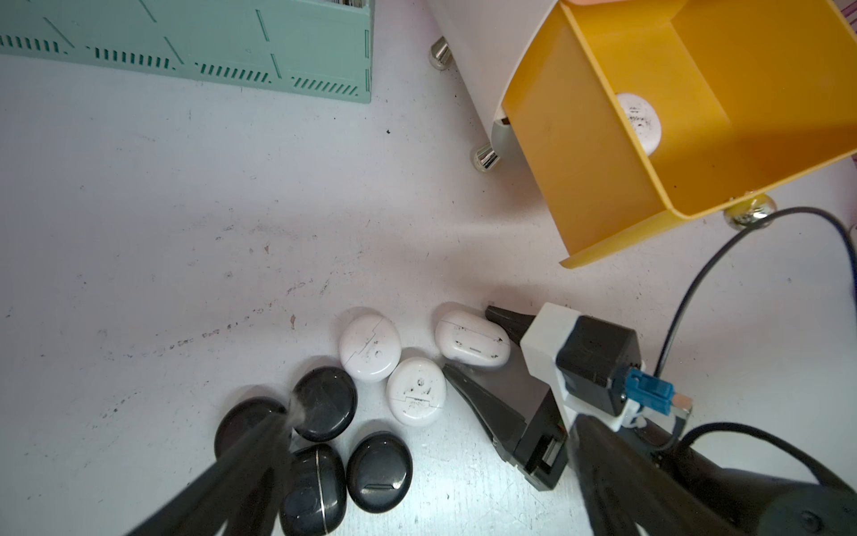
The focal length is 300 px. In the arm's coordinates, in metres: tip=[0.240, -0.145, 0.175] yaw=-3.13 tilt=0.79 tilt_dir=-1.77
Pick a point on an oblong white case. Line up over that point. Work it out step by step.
Oblong white case: at (473, 346)
Going straight down, the gripper lands at: (390, 389)
Gap right in the image ≈ 0.066 m
Gap up in the image ≈ 0.030 m
Image right, in the arm's axes = (cos(yaw), sin(yaw)) = (cos(-3.13), sin(-3.13)) = (-1.000, -0.012)
Image up, in the arm's axes = (-sin(yaw), cos(yaw)) = (0.012, -1.000)
Move = gap right · image right + gap up · image up = 0.066 · (-1.000, -0.012) + 0.030 · (0.012, -1.000) = (-0.066, -0.031) m
Goal = tip + move = (0.240, -0.145) + (-0.066, -0.031) = (0.174, -0.176) m
Distance to move = √((-0.066)² + (-0.031)²) = 0.073 m
Lined up before moving (within 0.02 m)? 0.073 ≥ 0.02, so no
